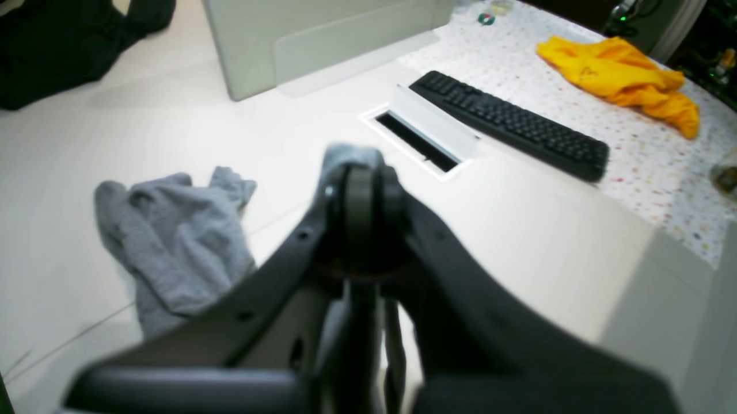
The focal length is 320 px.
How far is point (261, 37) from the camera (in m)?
0.586
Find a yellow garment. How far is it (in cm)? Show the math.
Position in the image: (622, 72)
Edge pixels: (550, 38), (699, 112)
Size in pixels = sqrt((699 - 550)^2 + (112 - 38)^2) = 166 px
Real size: about 39.9 cm
Depth = focal length * real size / size in pixels = 320 * 39.9 / 166 = 76.9 cm
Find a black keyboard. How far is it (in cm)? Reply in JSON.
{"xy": [509, 124], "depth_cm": 64.9}
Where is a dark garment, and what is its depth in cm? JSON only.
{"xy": [64, 39], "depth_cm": 66.9}
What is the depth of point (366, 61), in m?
0.792
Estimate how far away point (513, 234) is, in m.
0.505
